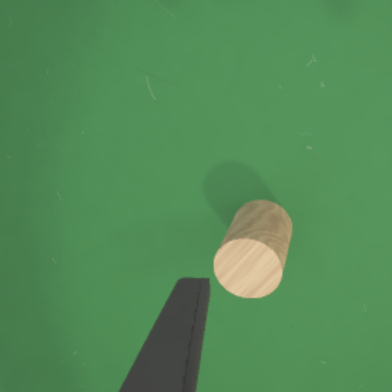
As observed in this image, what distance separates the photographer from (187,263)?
0.303 m

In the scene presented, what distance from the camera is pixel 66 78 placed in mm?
278

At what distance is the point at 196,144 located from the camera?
0.887 ft

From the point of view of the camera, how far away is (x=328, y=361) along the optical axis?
11.95 inches

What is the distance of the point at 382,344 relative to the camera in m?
0.287

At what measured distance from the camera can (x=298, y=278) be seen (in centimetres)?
28.5
